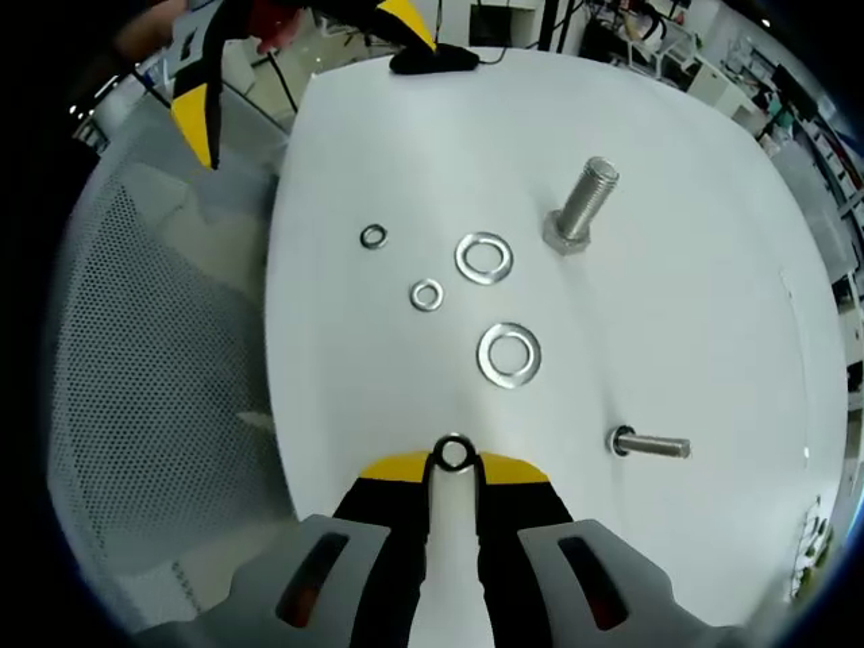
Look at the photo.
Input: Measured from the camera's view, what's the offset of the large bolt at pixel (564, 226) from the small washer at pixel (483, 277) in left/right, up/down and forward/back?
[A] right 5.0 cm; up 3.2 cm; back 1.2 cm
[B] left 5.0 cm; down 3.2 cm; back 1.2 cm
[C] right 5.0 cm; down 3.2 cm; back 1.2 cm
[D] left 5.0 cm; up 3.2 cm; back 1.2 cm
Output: A
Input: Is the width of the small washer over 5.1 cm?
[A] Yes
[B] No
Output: B
